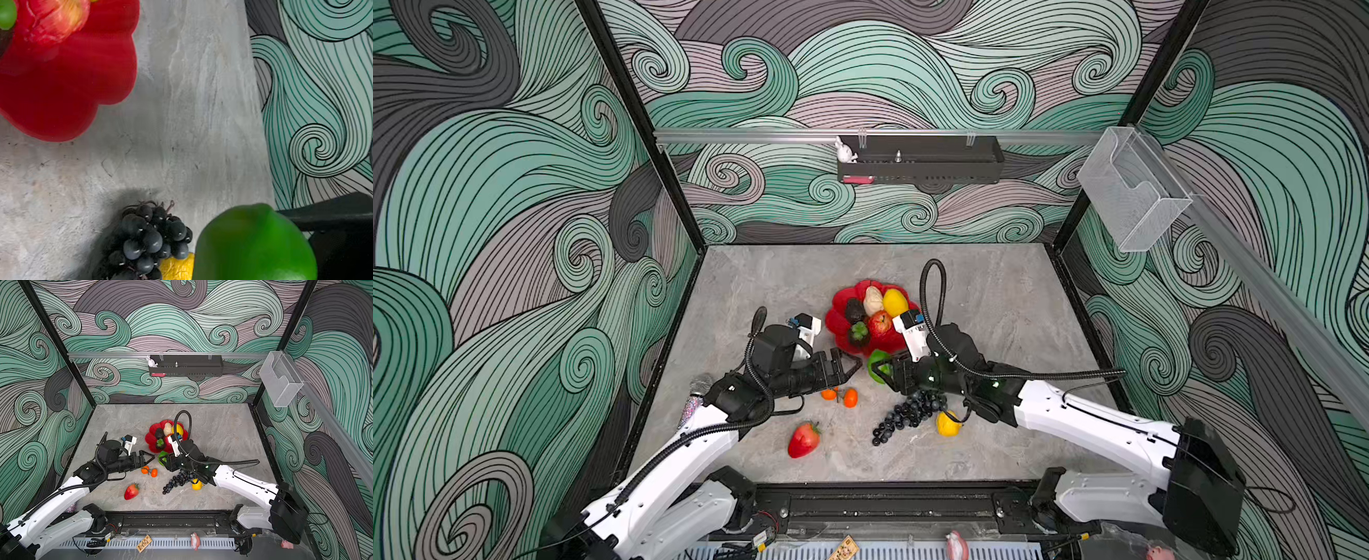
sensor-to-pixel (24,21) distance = 9 inches
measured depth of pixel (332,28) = 29 inches
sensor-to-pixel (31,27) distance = 9 inches
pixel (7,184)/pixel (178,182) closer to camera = pixel (7,184)
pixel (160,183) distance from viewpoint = 15 inches
